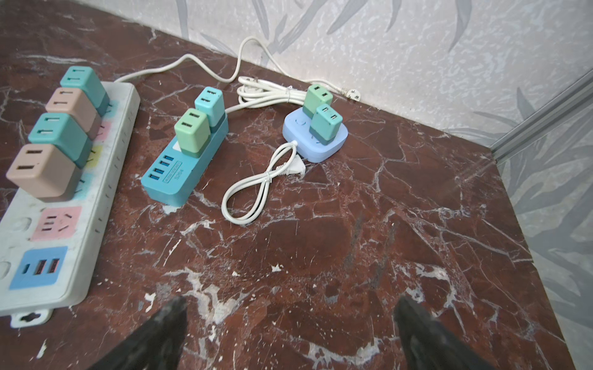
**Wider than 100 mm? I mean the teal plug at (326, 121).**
No.

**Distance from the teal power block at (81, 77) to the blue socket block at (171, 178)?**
~169 mm.

